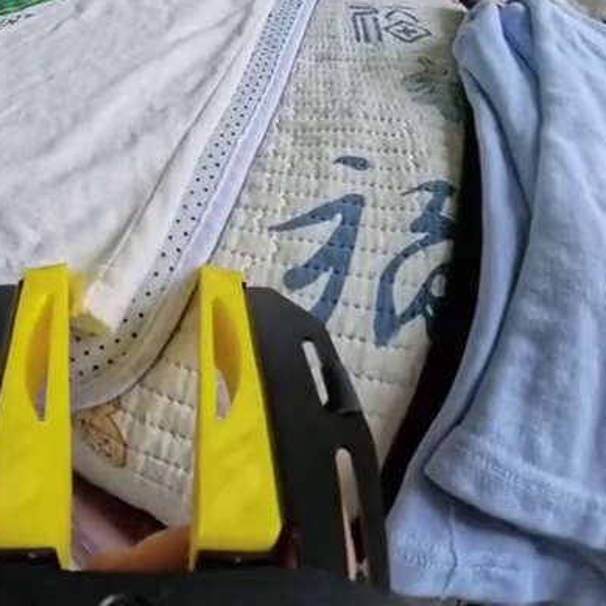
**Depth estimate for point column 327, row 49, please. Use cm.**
Approx. 32 centimetres.

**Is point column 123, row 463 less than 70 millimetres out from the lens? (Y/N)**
N.

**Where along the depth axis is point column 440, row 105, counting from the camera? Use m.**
Approx. 0.28 metres.

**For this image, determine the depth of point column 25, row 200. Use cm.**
Approx. 19 centimetres.

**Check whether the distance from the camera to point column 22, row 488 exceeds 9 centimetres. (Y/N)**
N.

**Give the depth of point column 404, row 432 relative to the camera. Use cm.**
Approx. 18 centimetres.

